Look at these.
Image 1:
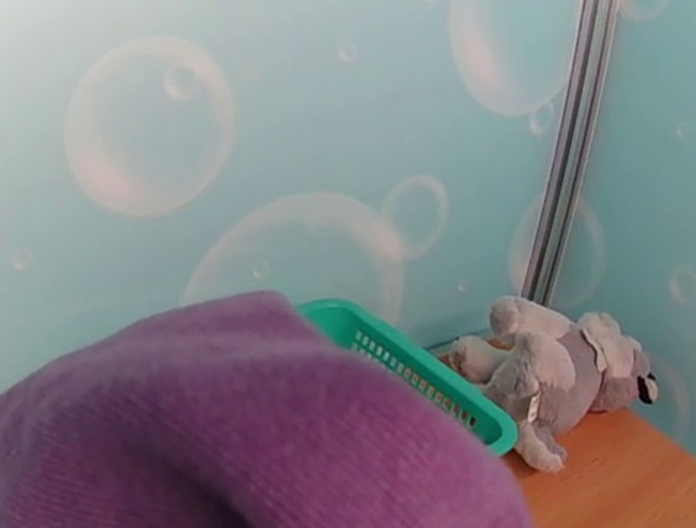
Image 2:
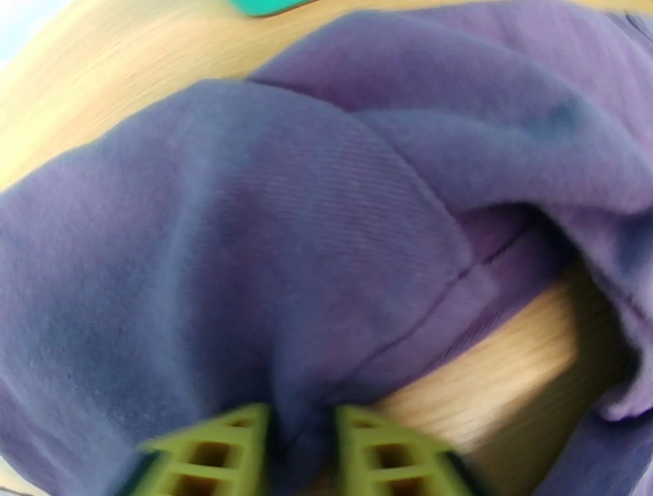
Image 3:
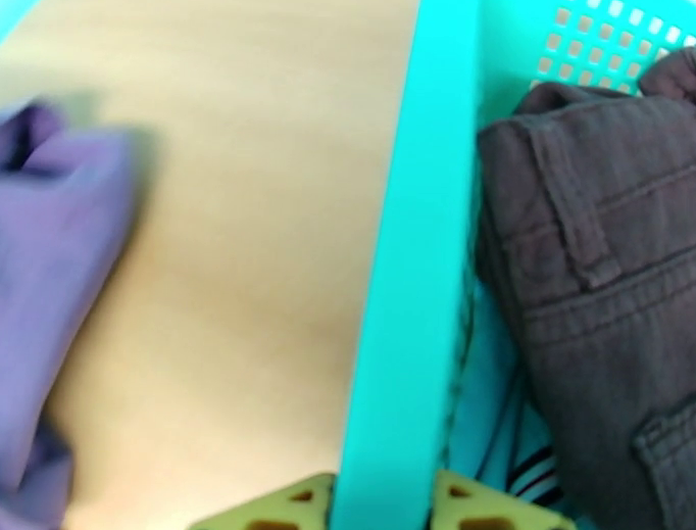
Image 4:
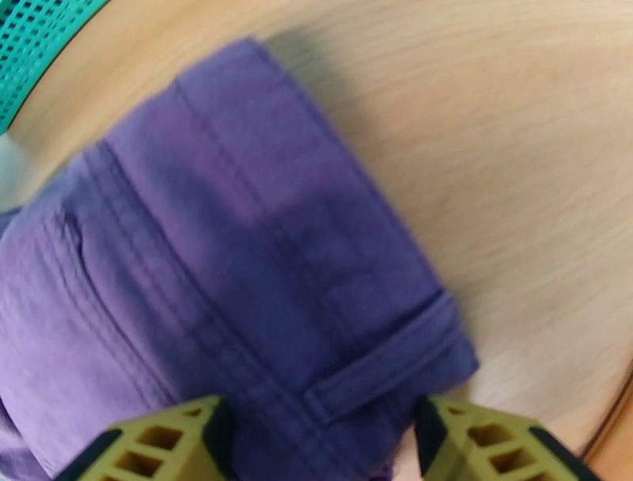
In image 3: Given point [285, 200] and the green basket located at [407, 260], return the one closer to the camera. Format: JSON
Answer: {"estimate": "green basket located at [407, 260]"}
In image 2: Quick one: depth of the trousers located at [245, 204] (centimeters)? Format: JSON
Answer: {"estimate_cm": 8.7}
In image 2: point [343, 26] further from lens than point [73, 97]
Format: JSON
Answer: {"estimate": false}
